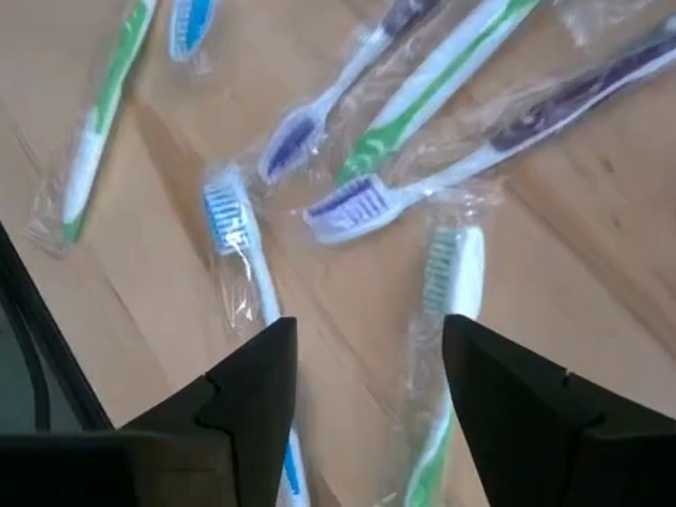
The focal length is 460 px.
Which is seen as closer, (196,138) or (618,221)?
(618,221)

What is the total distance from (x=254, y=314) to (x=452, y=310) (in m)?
0.08

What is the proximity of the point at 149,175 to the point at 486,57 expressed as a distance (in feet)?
0.48

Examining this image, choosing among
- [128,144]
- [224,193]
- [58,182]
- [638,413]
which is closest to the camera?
[638,413]

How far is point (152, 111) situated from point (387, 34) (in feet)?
0.36

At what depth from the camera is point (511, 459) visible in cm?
7.4

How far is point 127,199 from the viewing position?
211 mm

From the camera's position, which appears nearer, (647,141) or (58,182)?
(647,141)

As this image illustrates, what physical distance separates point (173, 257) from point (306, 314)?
7.0 cm

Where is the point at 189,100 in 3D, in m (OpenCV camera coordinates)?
(-0.062, -0.064, 0.190)

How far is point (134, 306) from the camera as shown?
8.48 inches

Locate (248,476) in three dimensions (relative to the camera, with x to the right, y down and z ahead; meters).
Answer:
(-0.013, 0.032, 0.065)

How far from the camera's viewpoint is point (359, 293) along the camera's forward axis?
16.4 cm

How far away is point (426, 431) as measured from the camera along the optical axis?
15.8 cm

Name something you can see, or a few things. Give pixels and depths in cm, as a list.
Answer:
- green-bristled brush [444, 296]: 15.1 cm
- blue-bristled brush [237, 218]: 17.5 cm

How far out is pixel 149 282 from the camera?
209mm

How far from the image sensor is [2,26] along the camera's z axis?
0.788ft

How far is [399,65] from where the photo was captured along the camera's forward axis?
0.494ft
